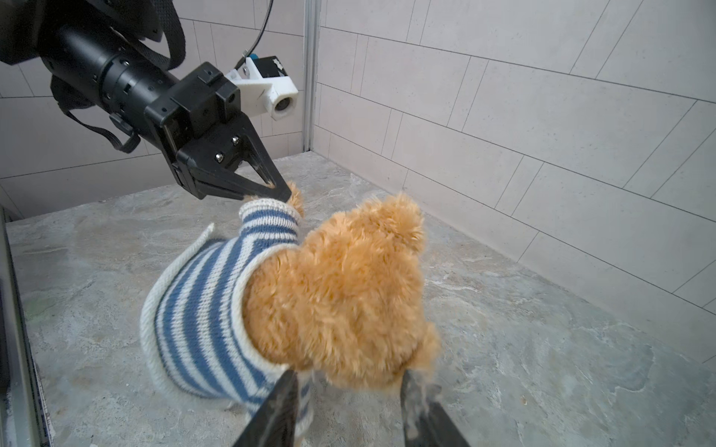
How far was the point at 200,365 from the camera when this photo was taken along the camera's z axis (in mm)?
149

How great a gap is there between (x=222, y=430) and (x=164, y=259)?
28.7 centimetres

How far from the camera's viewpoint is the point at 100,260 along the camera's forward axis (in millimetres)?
409

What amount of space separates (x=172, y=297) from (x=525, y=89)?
2.058 ft

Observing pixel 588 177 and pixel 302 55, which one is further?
pixel 302 55

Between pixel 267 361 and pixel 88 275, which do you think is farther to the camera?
pixel 88 275

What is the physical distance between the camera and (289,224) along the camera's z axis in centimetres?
19.0

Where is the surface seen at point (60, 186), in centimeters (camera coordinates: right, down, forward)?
(-58.2, -10.8, 51.6)

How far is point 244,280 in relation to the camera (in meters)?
0.145

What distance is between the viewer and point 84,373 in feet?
0.947

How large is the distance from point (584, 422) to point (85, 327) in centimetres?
66.3

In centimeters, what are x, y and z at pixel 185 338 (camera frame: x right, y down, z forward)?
(-9.4, 5.4, 14.9)

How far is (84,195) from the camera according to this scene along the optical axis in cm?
54.8

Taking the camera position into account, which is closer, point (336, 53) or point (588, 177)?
point (588, 177)

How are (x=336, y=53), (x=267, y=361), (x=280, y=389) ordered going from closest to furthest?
1. (x=280, y=389)
2. (x=267, y=361)
3. (x=336, y=53)

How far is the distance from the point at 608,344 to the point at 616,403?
112mm

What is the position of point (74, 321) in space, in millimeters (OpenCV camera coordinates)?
(-357, 98, 331)

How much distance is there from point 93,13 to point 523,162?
648 mm

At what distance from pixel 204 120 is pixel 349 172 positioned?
0.603 meters

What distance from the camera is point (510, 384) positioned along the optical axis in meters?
0.351

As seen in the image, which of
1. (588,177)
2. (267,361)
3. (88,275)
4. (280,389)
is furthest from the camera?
(588,177)

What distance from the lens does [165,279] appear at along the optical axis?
17.1 cm

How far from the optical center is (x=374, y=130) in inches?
28.50
